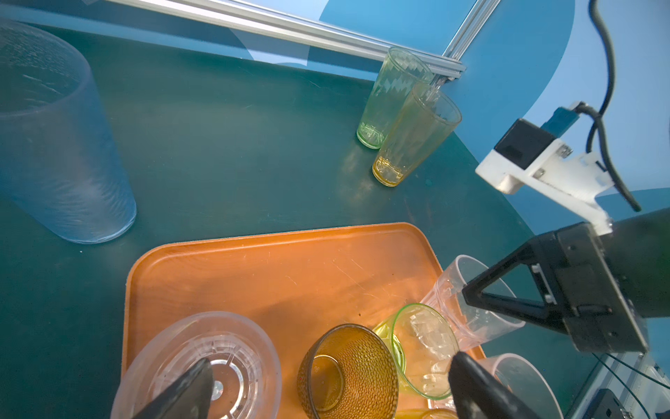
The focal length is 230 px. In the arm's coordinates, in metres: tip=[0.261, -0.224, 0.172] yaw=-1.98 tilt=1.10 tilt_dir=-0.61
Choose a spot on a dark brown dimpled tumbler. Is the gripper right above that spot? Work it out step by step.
Dark brown dimpled tumbler: at (347, 376)
Where the gripper would land: (265, 387)
Gap right in the image ≈ 0.076 m
Gap up in the image ≈ 0.009 m
Image right, in the arm's axes = (cos(yaw), sin(yaw)) = (cos(-1.98), sin(-1.98)) = (-0.398, -0.917)
Image up, in the arm's axes = (-sin(yaw), cos(yaw)) = (0.917, -0.398)
Move = gap right · image right + gap up · image up = 0.076 · (-0.398, -0.917) + 0.009 · (0.917, -0.398) = (-0.022, -0.073) m
Goal = tip + move = (0.261, -0.224) + (-0.022, -0.073) = (0.239, -0.297) m
Distance to move = √((-0.022)² + (-0.073)²) = 0.076 m
Lined up (within 0.02 m)? 0.076 ≥ 0.02, so no
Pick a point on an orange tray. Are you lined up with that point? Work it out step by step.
Orange tray: at (303, 281)
Where the gripper would land: (265, 387)
Gap right in the image ≈ 0.030 m
Gap up in the image ≈ 0.098 m
Image right, in the arm's axes = (cos(yaw), sin(yaw)) = (cos(-1.98), sin(-1.98)) = (-0.398, -0.917)
Image up, in the arm's axes = (-sin(yaw), cos(yaw)) = (0.917, -0.398)
Move = gap right · image right + gap up · image up = 0.030 · (-0.398, -0.917) + 0.098 · (0.917, -0.398) = (0.078, -0.067) m
Goal = tip + move = (0.261, -0.224) + (0.078, -0.067) = (0.339, -0.291) m
Distance to move = √(0.078² + (-0.067)²) = 0.103 m
Lined up (within 0.02 m)? 0.103 ≥ 0.02, so no
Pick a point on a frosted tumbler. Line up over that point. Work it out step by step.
Frosted tumbler: at (64, 178)
Where the gripper would land: (265, 387)
Gap right in the image ≈ -0.161 m
Gap up in the image ≈ 0.107 m
Image right, in the arm's axes = (cos(yaw), sin(yaw)) = (cos(-1.98), sin(-1.98)) = (-0.398, -0.917)
Image up, in the arm's axes = (-sin(yaw), cos(yaw)) = (0.917, -0.398)
Move = gap right · image right + gap up · image up = -0.161 · (-0.398, -0.917) + 0.107 · (0.917, -0.398) = (0.162, 0.105) m
Goal = tip + move = (0.261, -0.224) + (0.162, 0.105) = (0.423, -0.119) m
Distance to move = √(0.162² + 0.105²) = 0.193 m
Already lined up (within 0.02 m)? 0.193 ≥ 0.02, so no
